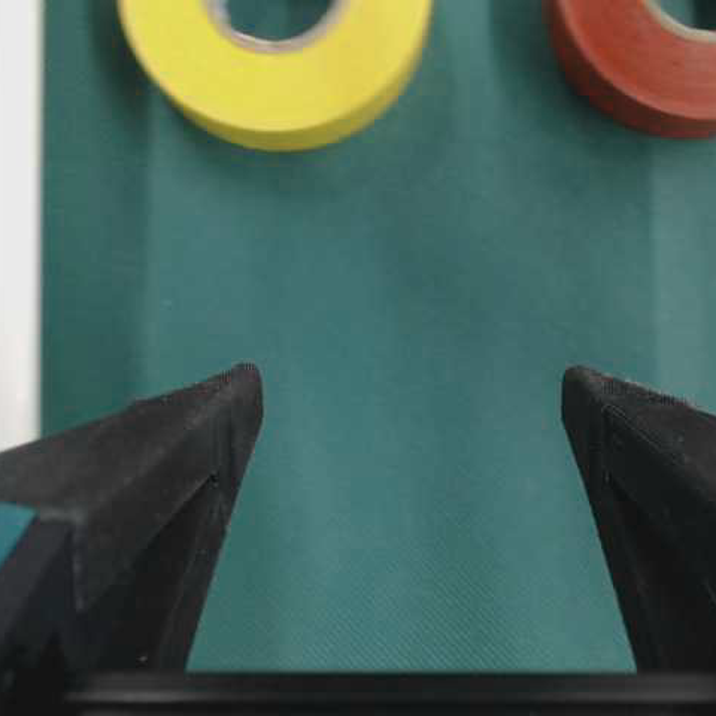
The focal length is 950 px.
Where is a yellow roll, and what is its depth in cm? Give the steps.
Location: (300, 93)
Edge pixels: (149, 75), (410, 75)
Span in pixels = 410 - 149 = 261 px
Actual span ≈ 6.2 cm
Depth = focal length · actual span / span in pixels = 950 · 6.2 / 261 = 22.6 cm
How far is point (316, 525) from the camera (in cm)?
23.3
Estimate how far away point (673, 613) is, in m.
0.124
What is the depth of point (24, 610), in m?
0.081
